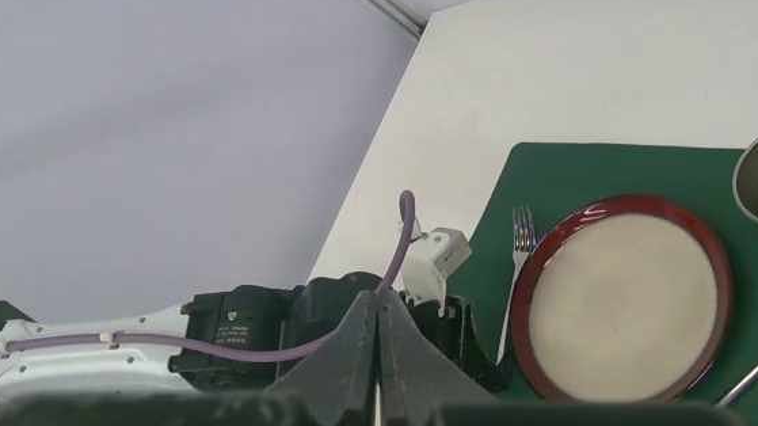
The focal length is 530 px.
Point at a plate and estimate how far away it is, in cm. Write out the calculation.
Position in the image: (621, 297)
Endpoints: (514, 293), (732, 303)
Size in the image = sqrt((732 - 514)^2 + (303 - 293)^2) = 218 px
Physical size ≈ 19.6 cm
Depth = focal length * physical size / size in the image = 530 * 19.6 / 218 = 47.7 cm
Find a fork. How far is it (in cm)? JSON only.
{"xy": [522, 220], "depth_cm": 59.1}
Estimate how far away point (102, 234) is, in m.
0.852
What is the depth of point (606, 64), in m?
0.591
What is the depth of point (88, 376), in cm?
41.1
